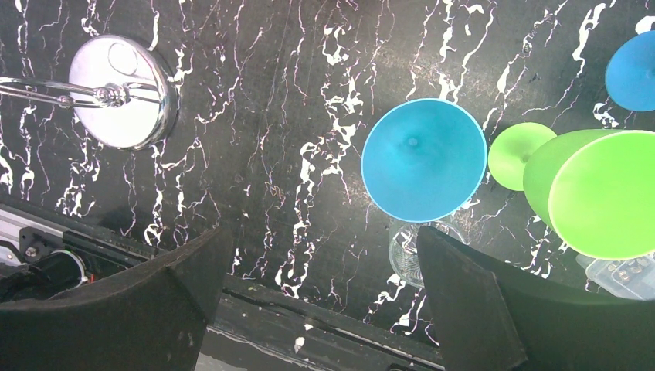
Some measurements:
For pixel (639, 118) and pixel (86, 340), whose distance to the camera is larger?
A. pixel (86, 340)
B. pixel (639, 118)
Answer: B. pixel (639, 118)
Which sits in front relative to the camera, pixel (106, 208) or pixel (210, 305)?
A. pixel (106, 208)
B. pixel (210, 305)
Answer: B. pixel (210, 305)
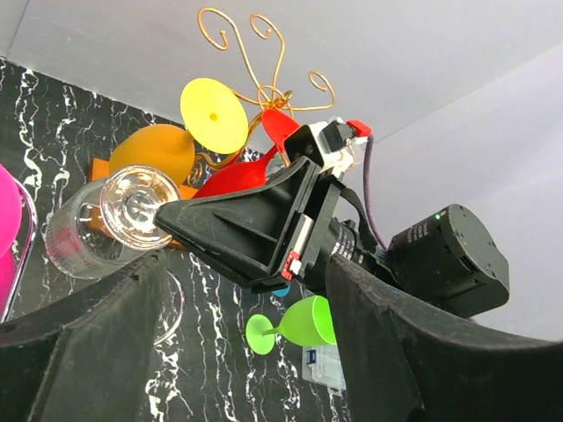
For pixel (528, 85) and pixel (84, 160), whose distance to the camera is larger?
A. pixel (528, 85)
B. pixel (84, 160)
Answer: A. pixel (528, 85)
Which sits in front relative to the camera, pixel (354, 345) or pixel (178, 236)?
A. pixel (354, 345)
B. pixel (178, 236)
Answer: A. pixel (354, 345)
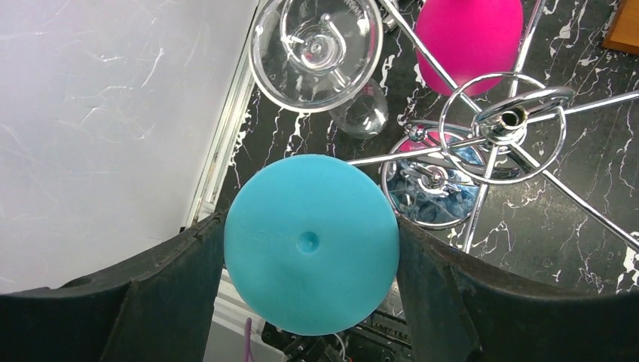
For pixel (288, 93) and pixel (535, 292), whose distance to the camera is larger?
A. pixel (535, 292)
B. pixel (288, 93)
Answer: B. pixel (288, 93)
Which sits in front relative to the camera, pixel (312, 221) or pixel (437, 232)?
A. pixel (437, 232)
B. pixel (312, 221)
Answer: B. pixel (312, 221)
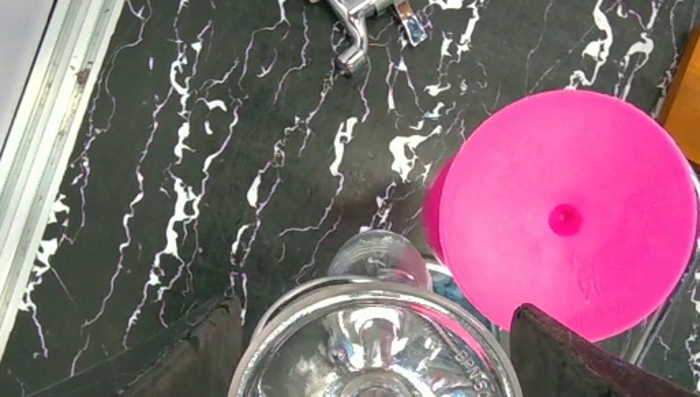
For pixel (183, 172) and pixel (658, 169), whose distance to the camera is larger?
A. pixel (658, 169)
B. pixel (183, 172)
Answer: B. pixel (183, 172)
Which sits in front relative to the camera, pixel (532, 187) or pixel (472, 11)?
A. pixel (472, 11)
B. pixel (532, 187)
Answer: B. pixel (532, 187)
